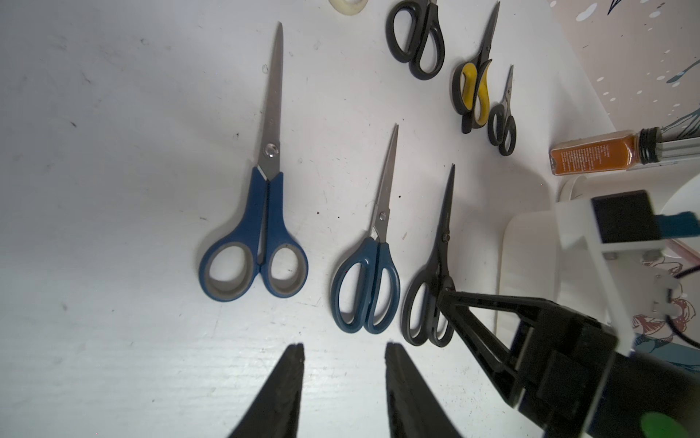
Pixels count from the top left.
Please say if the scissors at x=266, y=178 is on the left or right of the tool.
left

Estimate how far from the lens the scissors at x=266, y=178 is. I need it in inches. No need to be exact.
6

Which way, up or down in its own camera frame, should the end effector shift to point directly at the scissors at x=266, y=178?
up

